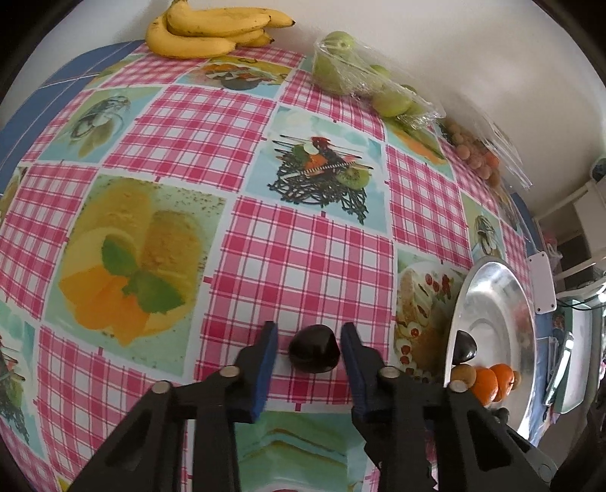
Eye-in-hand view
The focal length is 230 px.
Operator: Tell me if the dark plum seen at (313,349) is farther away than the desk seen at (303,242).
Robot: no
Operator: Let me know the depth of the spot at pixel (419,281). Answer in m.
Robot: Its depth is about 0.175 m.
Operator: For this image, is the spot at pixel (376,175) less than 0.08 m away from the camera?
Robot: no
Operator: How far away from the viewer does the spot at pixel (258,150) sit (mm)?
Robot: The camera is 164 mm from the spot at pixel (258,150).
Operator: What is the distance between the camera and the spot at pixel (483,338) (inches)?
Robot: The camera is 7.4 in from the spot at pixel (483,338).
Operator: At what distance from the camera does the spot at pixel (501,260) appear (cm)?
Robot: Depth: 18.4 cm.
